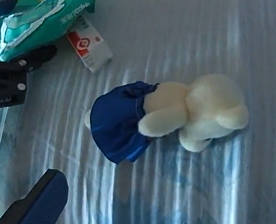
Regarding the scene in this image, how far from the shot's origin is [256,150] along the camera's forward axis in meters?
0.174

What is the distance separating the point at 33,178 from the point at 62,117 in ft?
0.202

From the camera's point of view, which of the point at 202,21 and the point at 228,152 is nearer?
the point at 228,152

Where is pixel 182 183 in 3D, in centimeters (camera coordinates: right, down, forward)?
(3.0, 5.1, 18.2)

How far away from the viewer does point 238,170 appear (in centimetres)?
17.2

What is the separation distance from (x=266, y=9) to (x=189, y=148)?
0.484ft

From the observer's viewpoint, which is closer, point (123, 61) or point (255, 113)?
point (255, 113)

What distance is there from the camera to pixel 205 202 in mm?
172

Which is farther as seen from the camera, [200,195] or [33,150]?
[33,150]

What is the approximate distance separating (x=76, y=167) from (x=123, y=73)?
0.089m

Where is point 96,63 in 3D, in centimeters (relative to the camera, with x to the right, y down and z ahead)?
(-3.7, -4.2, 23.0)

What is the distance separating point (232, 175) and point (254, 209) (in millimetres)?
29

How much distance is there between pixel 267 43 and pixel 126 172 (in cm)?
15.6

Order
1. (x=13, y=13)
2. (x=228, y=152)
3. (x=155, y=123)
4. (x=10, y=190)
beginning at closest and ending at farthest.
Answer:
(x=155, y=123) → (x=228, y=152) → (x=10, y=190) → (x=13, y=13)

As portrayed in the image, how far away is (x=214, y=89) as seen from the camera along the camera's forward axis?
157 mm

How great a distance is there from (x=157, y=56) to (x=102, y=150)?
97mm

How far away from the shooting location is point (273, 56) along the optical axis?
0.633 feet

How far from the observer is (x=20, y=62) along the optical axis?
22.2 centimetres

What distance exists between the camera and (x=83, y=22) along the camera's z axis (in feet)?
0.793

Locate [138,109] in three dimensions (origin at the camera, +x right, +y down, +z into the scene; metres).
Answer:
(0.001, -0.001, 0.169)

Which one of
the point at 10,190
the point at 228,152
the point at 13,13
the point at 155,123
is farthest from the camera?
the point at 13,13

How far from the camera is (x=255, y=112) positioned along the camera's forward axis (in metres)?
0.183

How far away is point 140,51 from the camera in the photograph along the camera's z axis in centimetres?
23.0
